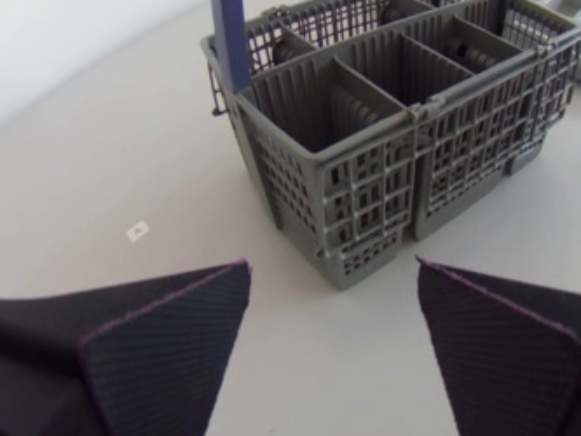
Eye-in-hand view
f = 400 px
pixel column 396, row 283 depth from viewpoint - 0.24 m.
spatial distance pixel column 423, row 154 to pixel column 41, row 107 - 0.55 m.
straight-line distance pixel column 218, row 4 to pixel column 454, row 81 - 0.14 m.
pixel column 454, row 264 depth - 0.24 m.
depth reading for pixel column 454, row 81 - 0.21 m.
